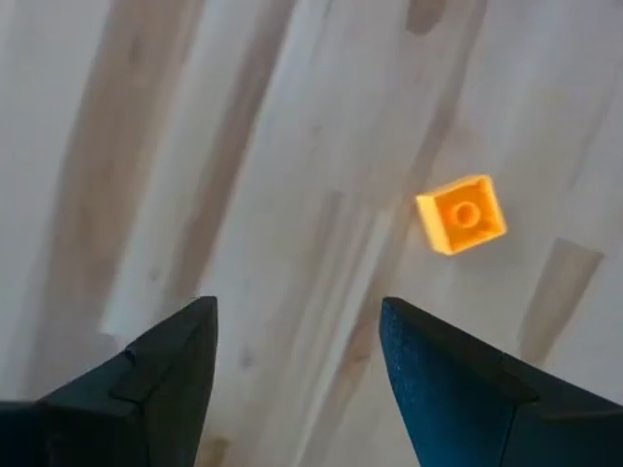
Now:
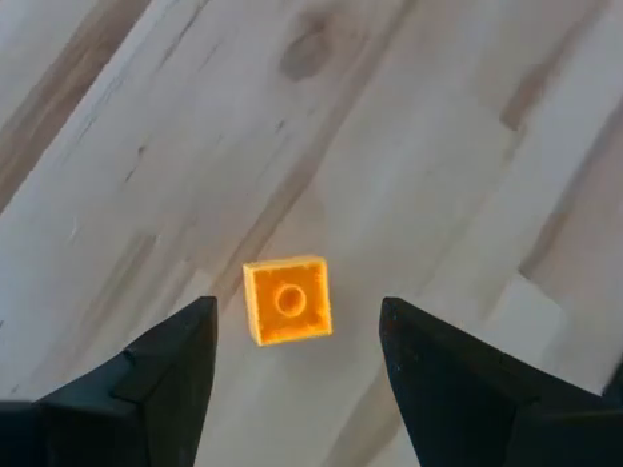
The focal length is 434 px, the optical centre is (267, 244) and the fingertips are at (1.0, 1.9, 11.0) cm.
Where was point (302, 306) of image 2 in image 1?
[476, 217]
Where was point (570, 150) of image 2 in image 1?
out of view
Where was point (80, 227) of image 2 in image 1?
[284, 199]
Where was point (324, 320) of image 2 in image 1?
[496, 225]
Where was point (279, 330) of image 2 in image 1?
[462, 239]
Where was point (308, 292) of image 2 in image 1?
[479, 205]
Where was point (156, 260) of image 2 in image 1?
[346, 210]
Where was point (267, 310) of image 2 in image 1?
[448, 226]
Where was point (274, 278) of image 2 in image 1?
[449, 199]
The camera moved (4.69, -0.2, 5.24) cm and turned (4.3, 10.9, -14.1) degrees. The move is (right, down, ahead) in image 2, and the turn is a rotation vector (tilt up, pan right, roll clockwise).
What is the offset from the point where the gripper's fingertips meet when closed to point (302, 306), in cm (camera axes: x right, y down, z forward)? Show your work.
In image 1: (476, 217)
Lens distortion: small
With the camera's turn undone = (476, 217) rotated by (-4.3, -10.9, 14.1) degrees = (379, 289)
Disparity in x = 379 - 302 = 77 px
Pixels from centre = 379 - 267 = 112 px
Depth = (focal length * move right - pixels from centre * move ahead) / disparity = (434 * 4.69 - 112 * 5.24) / 77 = (2035.46 - 586.88) / 77 = 1448.58 / 77 = 18.8 cm
Right of the camera = (x - centre x) * depth / focal length = (302 - 267) * 18.8 / 434 = 1.5 cm
Down from the camera = (y - centre y) * depth / focal length = (306 - 244) * 18.8 / 434 = 2.7 cm
Offset = (right, down, depth) - fingertips = (1.5, 2.7, 18.8) - (1.0, 1.9, 11.0) = (0.5, 0.8, 7.8) cm
If I closed now, would that point be between the fingertips? no
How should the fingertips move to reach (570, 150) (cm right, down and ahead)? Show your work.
In image 1: out of view, so can't triangulate
Depth: about 23.4 cm
Right of the camera: about 16.6 cm
Down from the camera: about -5.2 cm
Offset = (right, down, depth) - fingertips = (16.6, -5.2, 23.4) - (1.0, 1.9, 11.0) = (15.6, -7.1, 12.4) cm
If I closed now, would that point be between the fingertips? no
